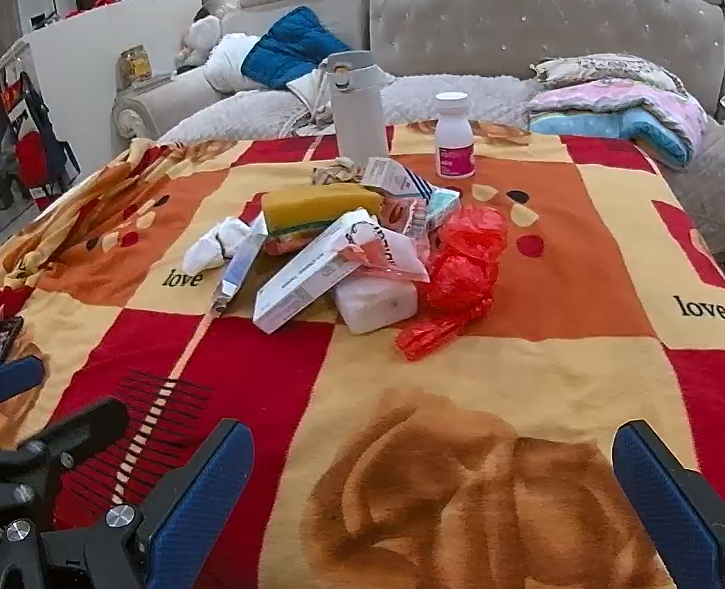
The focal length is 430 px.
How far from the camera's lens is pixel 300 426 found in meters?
0.270

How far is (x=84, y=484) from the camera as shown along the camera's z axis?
0.839ft

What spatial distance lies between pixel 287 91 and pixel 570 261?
154.4cm

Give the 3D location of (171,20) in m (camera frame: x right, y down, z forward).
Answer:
(-1.026, -1.368, 1.686)

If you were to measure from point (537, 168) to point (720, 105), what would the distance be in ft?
4.815

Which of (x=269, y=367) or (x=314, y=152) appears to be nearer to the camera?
(x=269, y=367)

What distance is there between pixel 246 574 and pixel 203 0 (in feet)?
8.402

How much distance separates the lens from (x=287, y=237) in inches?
16.19

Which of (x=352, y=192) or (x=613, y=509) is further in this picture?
(x=352, y=192)

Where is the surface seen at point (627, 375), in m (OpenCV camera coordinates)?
(0.177, 0.055, 0.244)

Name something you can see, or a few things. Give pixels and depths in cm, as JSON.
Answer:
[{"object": "sponge", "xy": [320, 210], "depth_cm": 34.4}, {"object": "white box", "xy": [313, 279], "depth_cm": 32.3}, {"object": "red bag", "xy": [458, 276], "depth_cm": 30.3}]

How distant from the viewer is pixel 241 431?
0.113 meters

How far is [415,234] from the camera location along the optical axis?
33.1 centimetres

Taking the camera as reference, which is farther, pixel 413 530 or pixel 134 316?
pixel 134 316

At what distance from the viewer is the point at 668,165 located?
33.93 inches

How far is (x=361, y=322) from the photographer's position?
32.4cm

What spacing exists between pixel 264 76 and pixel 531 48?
1.116 meters

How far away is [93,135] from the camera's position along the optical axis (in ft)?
4.877
